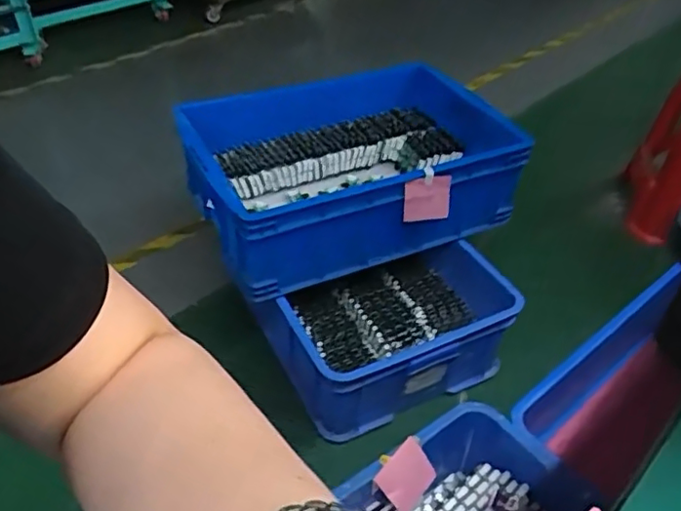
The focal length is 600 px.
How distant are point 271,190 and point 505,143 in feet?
1.630

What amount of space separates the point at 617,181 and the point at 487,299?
0.829 m

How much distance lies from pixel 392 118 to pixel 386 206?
17.36 inches

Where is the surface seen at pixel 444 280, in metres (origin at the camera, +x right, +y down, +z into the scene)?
(0.225, 0.054, 1.311)

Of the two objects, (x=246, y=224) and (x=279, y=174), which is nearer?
(x=246, y=224)

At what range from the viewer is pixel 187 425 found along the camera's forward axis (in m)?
0.252

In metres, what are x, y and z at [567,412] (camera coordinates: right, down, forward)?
(0.436, 0.301, 1.163)

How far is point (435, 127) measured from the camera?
153.0 centimetres

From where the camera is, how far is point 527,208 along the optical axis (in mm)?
1317

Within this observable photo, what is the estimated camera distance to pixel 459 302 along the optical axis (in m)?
1.296

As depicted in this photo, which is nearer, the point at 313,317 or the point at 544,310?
the point at 313,317

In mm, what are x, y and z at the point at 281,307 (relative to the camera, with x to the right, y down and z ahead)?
(-107, 94, 1093)

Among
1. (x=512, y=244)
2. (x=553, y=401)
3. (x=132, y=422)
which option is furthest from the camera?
(x=512, y=244)

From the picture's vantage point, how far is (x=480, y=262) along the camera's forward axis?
4.048 ft

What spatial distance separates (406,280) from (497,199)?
0.255 meters

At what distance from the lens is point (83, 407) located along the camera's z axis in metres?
0.251

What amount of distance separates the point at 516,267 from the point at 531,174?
21.3 cm

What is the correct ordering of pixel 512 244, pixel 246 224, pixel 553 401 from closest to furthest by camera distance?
pixel 246 224
pixel 553 401
pixel 512 244

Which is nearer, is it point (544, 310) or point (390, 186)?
point (390, 186)

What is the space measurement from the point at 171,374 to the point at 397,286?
3.436ft

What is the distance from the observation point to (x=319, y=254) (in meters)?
1.133

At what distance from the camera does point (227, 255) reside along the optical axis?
1.118 meters

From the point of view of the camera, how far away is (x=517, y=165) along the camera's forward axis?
1251mm
